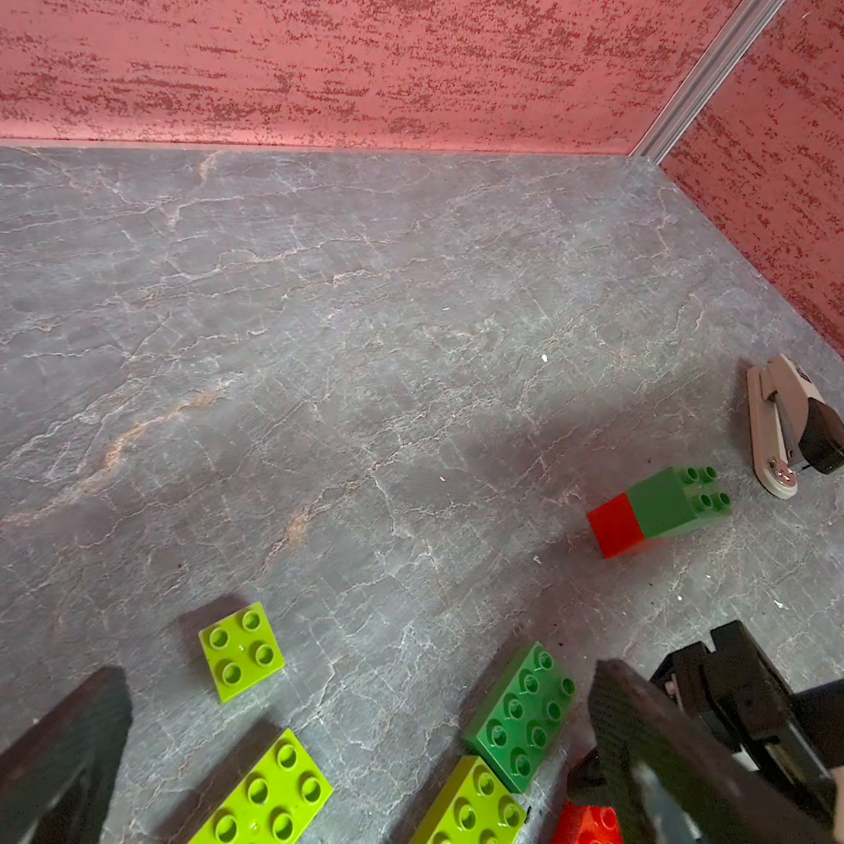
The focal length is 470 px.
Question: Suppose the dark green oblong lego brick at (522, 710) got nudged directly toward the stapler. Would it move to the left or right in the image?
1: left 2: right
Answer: 2

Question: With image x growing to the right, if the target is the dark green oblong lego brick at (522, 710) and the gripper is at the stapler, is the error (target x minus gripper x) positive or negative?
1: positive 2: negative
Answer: 2

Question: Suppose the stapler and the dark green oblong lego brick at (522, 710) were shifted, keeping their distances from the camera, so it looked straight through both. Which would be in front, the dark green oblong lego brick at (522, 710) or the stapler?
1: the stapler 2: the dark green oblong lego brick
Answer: 2

